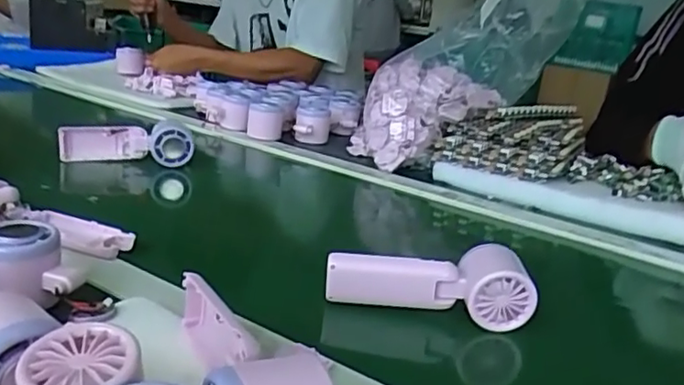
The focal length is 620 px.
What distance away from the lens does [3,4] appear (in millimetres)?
1751

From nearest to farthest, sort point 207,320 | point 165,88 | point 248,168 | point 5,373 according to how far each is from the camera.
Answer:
point 5,373 → point 207,320 → point 248,168 → point 165,88

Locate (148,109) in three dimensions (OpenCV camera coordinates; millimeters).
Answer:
(-335, -144, 1074)

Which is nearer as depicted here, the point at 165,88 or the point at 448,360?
the point at 448,360

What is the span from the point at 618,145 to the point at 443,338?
0.717m

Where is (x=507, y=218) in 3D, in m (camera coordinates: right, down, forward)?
(0.206, 0.032, 0.772)

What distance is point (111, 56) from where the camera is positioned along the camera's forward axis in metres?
1.295

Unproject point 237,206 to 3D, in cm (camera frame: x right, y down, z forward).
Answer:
(-19.1, 2.6, 112.8)

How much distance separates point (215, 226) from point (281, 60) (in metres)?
0.367

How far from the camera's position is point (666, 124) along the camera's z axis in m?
0.776

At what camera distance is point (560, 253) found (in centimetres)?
85.1

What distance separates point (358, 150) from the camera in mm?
949

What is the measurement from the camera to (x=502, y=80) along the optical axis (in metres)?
0.868

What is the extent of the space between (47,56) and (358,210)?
83.6 centimetres

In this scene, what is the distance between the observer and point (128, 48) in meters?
1.293

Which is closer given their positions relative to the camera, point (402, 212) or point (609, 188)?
point (609, 188)

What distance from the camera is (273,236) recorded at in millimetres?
1149

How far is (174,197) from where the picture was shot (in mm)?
822

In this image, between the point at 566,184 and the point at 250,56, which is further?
the point at 250,56

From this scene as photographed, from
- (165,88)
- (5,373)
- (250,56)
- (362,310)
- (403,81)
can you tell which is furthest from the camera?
(250,56)

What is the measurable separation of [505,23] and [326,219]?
41.9cm

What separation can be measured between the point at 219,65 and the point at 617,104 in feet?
2.565

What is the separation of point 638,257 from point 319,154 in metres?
0.465
